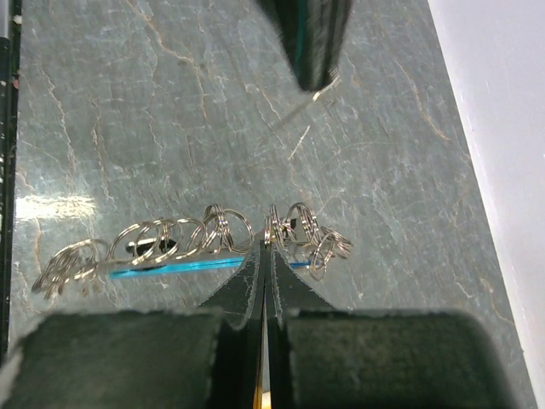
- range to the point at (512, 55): 23.3 inches.
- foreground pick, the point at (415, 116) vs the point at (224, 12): The point at (224, 12).
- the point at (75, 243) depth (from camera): 11.9 inches.
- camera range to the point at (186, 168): 14.5 inches.
